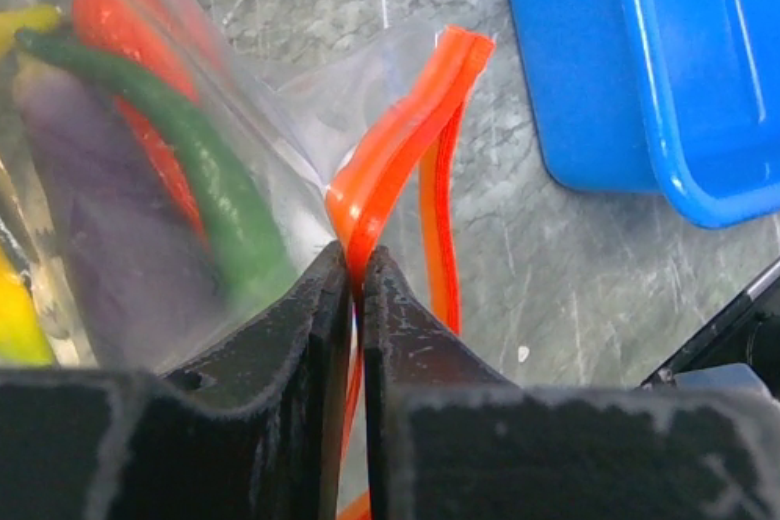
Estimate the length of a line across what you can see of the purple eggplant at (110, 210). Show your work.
Real size ~ 4.7 cm
Edges: (54, 232), (164, 191)
Size in pixels = sqrt((164 - 54)**2 + (232 - 191)**2) = 117 px
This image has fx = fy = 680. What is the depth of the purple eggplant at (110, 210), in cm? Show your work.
Distance from the camera = focal length * real size / size in pixels = 680 * 4.7 / 117 = 27.3 cm
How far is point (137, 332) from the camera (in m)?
0.292
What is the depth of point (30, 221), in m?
0.269
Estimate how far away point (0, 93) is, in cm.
27.7
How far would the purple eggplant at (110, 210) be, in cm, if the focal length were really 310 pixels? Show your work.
Distance from the camera = focal length * real size / size in pixels = 310 * 4.7 / 117 = 12.5 cm
